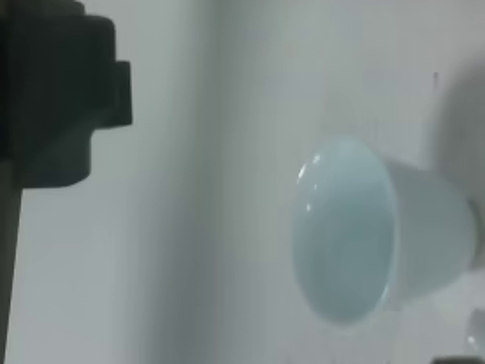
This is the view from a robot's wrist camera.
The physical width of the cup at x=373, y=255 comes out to 51 millimeters.
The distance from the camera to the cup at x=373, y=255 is 326 millimeters.
